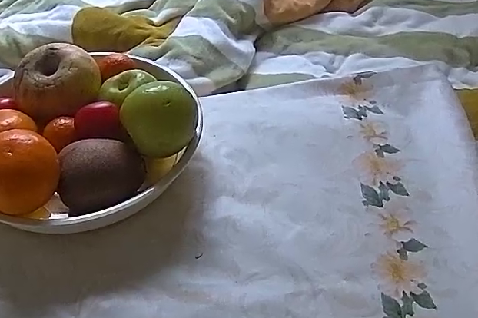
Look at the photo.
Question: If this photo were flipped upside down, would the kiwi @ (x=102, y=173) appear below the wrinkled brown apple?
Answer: no

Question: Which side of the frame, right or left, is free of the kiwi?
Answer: right

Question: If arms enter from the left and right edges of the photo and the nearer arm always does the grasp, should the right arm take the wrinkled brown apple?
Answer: no

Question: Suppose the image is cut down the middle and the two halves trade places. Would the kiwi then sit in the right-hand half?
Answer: yes

